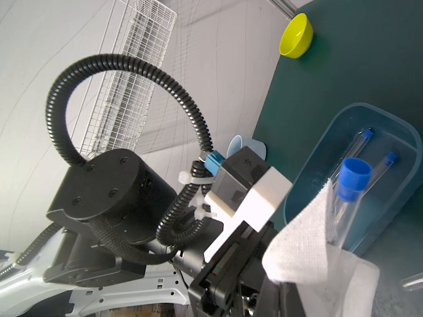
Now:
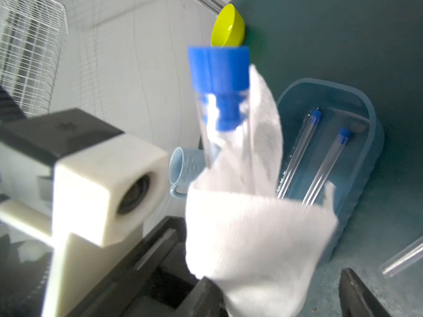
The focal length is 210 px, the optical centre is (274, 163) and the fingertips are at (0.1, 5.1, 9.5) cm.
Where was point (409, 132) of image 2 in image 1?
out of view
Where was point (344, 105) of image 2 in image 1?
[395, 131]
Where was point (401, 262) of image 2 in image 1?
[422, 281]
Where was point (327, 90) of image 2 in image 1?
[381, 116]
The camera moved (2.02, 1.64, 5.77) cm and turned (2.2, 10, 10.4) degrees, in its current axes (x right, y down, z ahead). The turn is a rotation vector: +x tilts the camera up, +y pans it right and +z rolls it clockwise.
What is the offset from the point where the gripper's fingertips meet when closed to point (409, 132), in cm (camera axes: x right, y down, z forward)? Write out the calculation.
In image 1: out of view, so can't triangulate
Depth by eye ≈ 24.9 cm
Right of the camera ≈ 15.9 cm
Down from the camera ≈ -3.4 cm
From the fingertips = (right, down, depth) - fingertips = (15.9, -3.4, 24.9) - (0.1, 5.1, 9.5) = (15.8, -8.5, 15.4) cm
Between the fingers? no
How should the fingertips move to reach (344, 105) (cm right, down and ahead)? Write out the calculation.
In image 1: (395, 131)
Lens distortion: small, but non-square pixels can throw off triangulation
Depth by eye ≈ 30.8 cm
Right of the camera ≈ 10.2 cm
Down from the camera ≈ -7.9 cm
From the fingertips = (right, down, depth) - fingertips = (10.2, -7.9, 30.8) - (0.1, 5.1, 9.5) = (10.1, -13.0, 21.3) cm
Between the fingers? no
